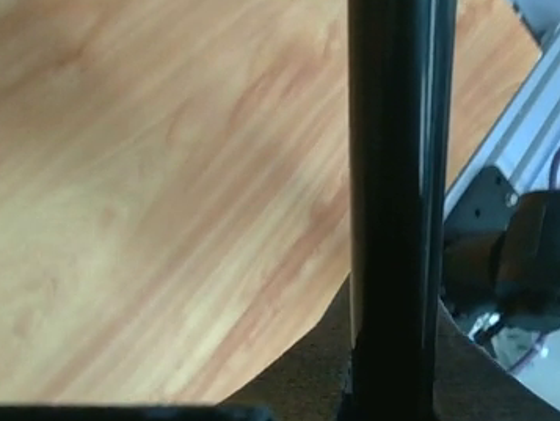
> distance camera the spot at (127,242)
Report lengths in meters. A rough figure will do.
about 0.41 meters
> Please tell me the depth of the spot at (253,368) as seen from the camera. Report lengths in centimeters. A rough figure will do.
about 44 centimeters
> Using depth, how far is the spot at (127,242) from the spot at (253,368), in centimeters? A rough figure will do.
about 11 centimeters
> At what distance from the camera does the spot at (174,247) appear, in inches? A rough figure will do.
about 17 inches
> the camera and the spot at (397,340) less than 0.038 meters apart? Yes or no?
no
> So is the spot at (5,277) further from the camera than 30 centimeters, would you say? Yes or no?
yes
